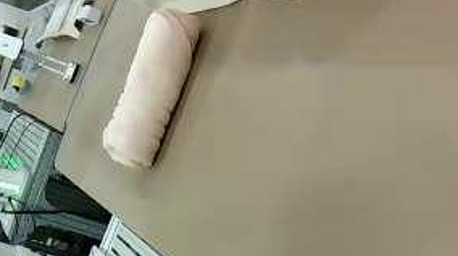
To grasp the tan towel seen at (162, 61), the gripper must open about 7.0 cm.
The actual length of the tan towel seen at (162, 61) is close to 21.3 cm.
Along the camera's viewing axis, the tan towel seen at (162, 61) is 73.6 cm out.
